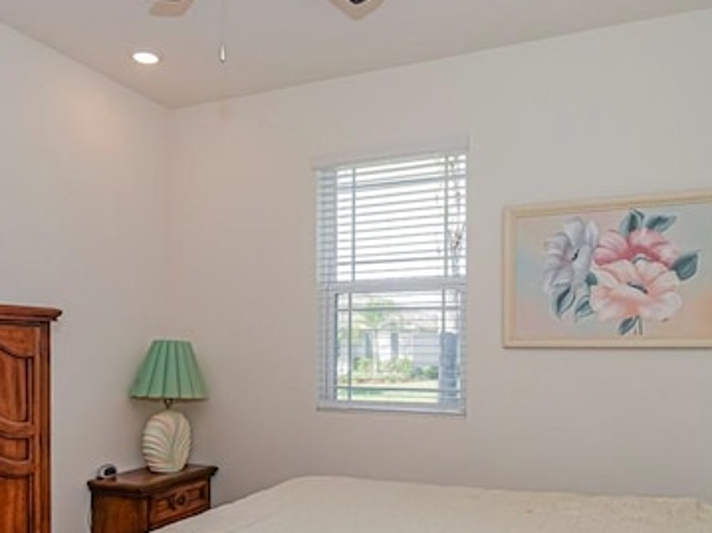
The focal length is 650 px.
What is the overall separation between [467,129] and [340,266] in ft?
3.16

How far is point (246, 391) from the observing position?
3676 millimetres

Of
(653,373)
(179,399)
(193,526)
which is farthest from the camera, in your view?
(179,399)

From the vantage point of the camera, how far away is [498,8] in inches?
116

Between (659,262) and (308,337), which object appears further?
(308,337)

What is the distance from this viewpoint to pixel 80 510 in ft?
10.6

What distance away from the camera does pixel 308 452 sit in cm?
347

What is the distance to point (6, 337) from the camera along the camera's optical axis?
8.30 feet

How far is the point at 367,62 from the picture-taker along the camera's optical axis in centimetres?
347

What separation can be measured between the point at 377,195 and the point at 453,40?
830mm

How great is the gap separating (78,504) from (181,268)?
57.5 inches

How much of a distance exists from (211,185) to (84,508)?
6.34 ft

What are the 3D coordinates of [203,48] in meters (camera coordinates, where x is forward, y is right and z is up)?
(3.32, -0.74, 1.04)

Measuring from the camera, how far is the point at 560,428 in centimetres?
295

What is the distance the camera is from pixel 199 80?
369cm

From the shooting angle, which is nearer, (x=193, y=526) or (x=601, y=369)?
(x=193, y=526)

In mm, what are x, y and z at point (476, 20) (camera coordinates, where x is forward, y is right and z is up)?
(3045, 537, 1074)

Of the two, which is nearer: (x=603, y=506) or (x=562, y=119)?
(x=603, y=506)

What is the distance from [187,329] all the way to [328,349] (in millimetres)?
931

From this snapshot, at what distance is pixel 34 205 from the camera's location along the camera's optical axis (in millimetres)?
3184

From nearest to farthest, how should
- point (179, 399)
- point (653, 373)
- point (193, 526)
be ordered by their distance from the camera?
point (193, 526) → point (653, 373) → point (179, 399)

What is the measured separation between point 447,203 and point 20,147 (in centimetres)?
206

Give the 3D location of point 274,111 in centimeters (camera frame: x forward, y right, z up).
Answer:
(382, -46, 86)
